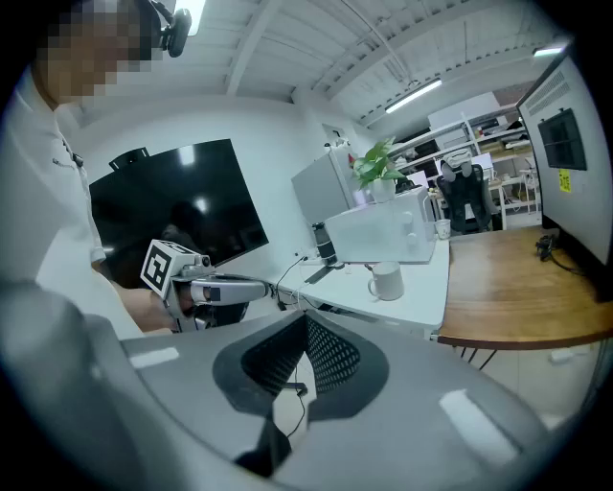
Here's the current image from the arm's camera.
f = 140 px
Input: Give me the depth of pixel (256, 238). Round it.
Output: 79 cm.
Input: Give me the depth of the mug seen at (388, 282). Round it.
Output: 36 cm.
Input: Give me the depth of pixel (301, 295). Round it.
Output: 65 cm.
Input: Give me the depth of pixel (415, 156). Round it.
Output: 296 cm.
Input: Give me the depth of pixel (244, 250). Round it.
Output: 75 cm.
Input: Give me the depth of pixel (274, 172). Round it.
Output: 134 cm.
